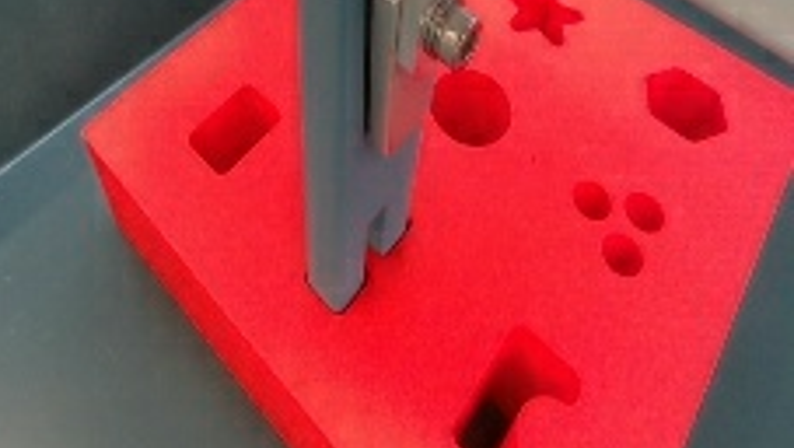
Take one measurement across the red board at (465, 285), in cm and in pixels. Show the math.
True size ≈ 24.1 cm
Edge pixels: (281, 430), (744, 68)
Apparent size = sqrt((744 - 281)^2 + (430 - 68)^2) = 588 px
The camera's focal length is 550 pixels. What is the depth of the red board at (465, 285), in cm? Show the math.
Depth = focal length * true size / apparent size = 550 * 24.1 / 588 = 22.5 cm
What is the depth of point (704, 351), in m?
0.184
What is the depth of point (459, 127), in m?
0.266
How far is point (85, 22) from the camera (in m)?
0.293
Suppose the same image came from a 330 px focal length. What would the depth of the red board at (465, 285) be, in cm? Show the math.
Depth = focal length * true size / apparent size = 330 * 24.1 / 588 = 13.5 cm
